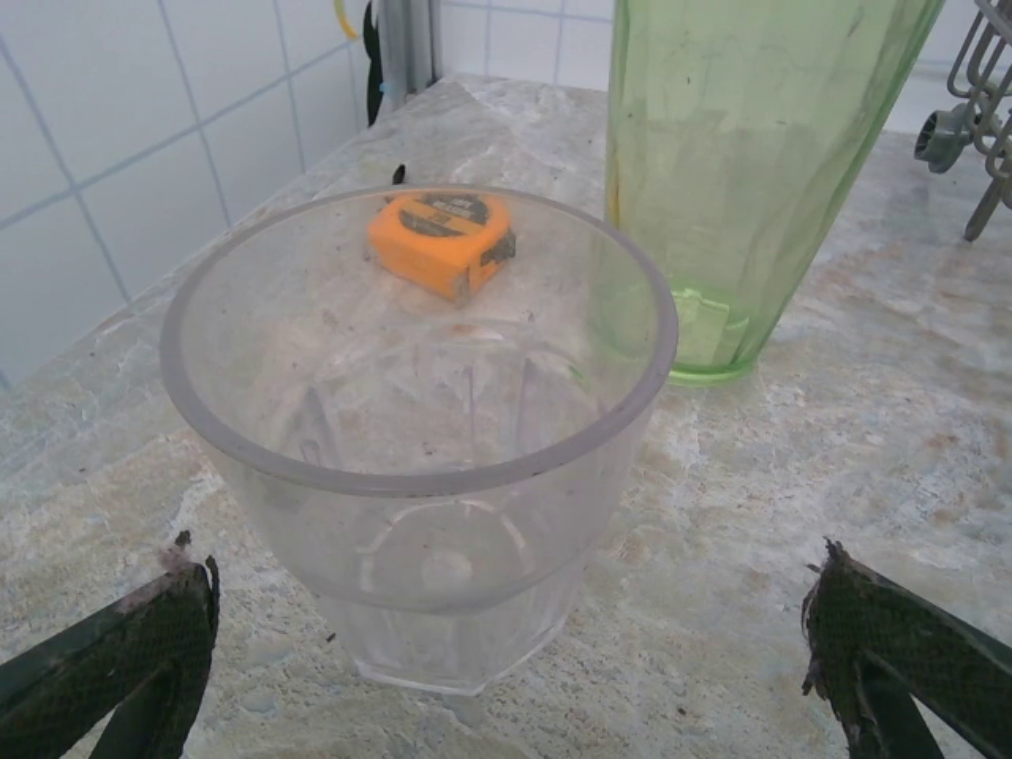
nearer to lens (the dish rack / the tall green tumbler): The tall green tumbler
the orange tape measure grasp width: 0.032 m
distance the orange tape measure @ x=443, y=241 to the dish rack @ x=978, y=111: 0.354 m
